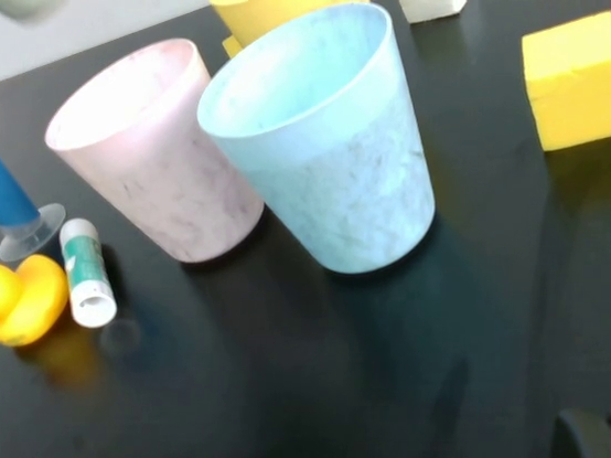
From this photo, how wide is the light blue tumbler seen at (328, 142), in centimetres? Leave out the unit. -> 6.4
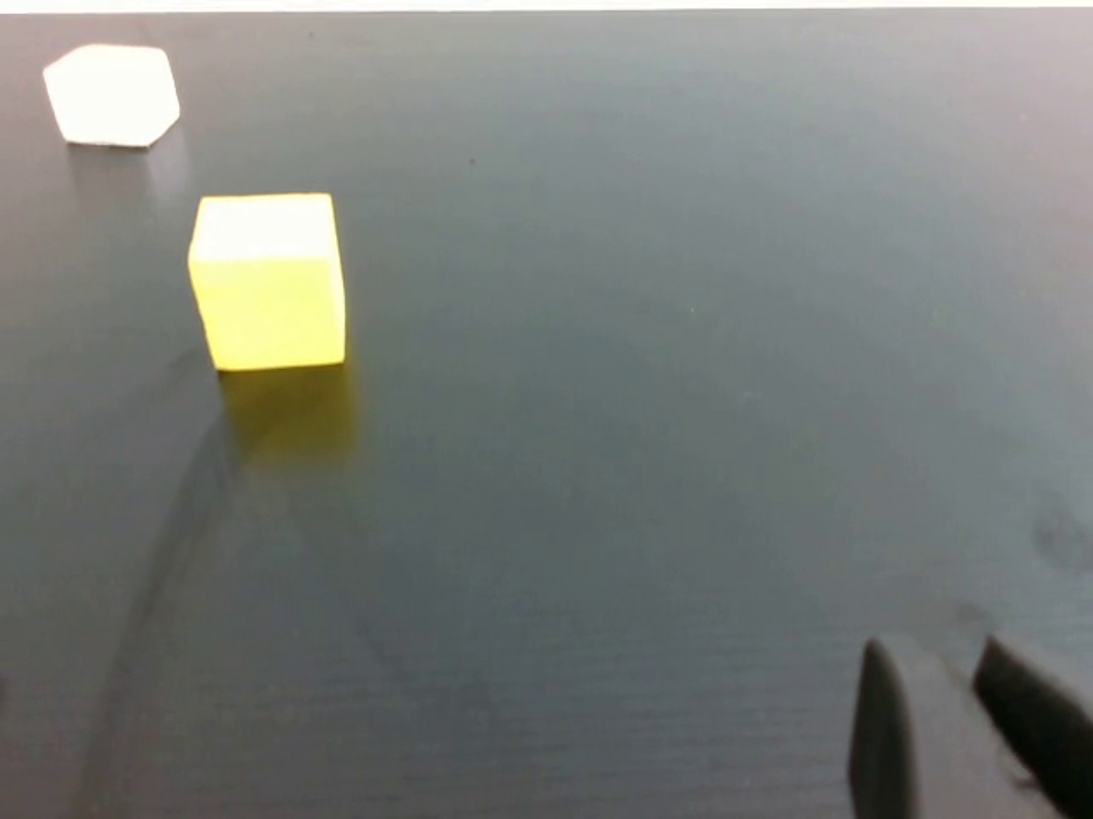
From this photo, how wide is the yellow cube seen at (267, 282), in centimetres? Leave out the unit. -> 3.5
